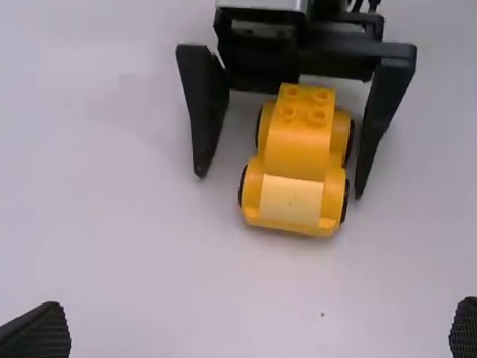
Does the assembled taxi at (298, 157) have a width larger than 2 cm? -> yes
how big is the assembled taxi at (298, 157) lengthwise
Use cm. -> approximately 8.3 cm
How far does the camera sit from the assembled taxi at (298, 157) (cm)? -> approximately 20.6 cm
